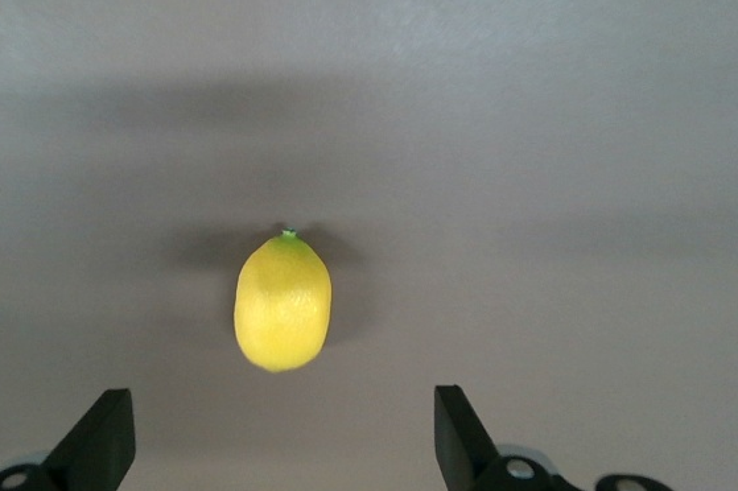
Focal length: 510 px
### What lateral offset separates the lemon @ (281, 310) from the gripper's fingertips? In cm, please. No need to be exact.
For the lemon @ (281, 310): 1 cm left.

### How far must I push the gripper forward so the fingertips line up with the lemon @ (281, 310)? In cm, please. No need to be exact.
I'd say 13 cm.

